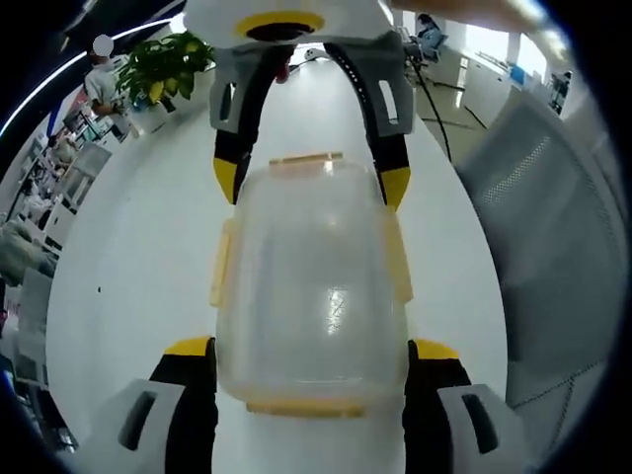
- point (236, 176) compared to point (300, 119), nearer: point (236, 176)
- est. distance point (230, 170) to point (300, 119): 10 in
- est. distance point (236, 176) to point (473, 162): 12 in
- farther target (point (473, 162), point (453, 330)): point (473, 162)
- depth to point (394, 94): 3 in
